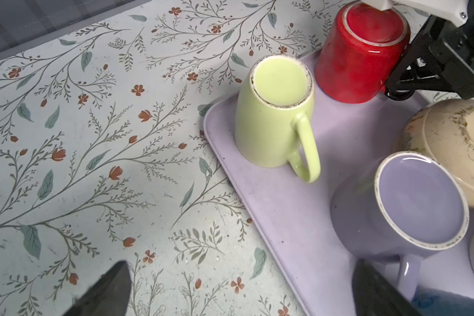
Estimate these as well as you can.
The red mug near (x=356, y=61) stays put; if you carried the green mug near (x=270, y=122) there, would you move it right or left across the image?
right
Is the end effector offset to the left relative to the lavender tray near (x=279, y=207)?
yes
Tell me if the lavender tray near (x=279, y=207) is up or down from the red mug near (x=356, y=61) in this photo.
down
Vertically in the frame, which direction is the green mug near (x=270, y=122) from the lavender tray near (x=279, y=207): down or up?
up
